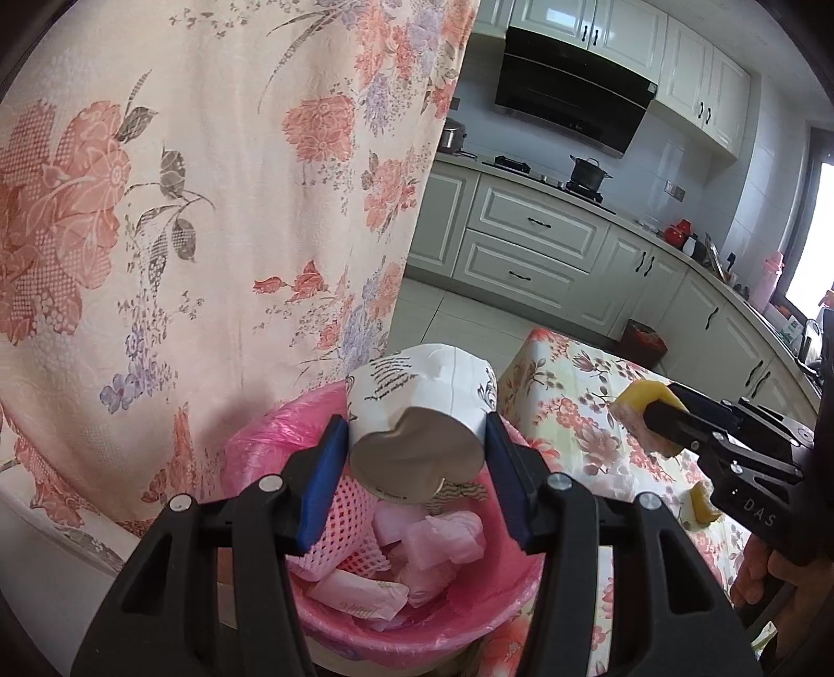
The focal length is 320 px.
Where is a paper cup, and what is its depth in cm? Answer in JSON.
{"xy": [418, 405], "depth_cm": 10.6}
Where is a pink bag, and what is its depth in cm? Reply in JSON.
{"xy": [490, 588], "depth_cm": 20.9}
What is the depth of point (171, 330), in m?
0.168
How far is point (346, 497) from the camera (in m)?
0.289
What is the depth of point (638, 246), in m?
1.394
